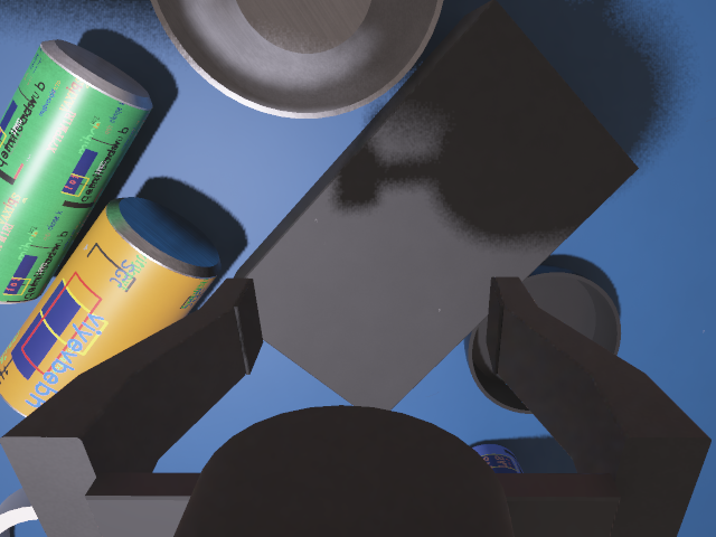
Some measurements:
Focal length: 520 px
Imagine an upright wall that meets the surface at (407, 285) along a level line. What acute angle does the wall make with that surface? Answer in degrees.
~90°.

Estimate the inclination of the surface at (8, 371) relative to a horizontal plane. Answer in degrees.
~42°.

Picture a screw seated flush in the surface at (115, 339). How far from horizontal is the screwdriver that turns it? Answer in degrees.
~69°.

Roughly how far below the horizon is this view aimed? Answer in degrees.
~71°.

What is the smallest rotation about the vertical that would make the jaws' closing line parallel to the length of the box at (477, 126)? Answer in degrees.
~46°.

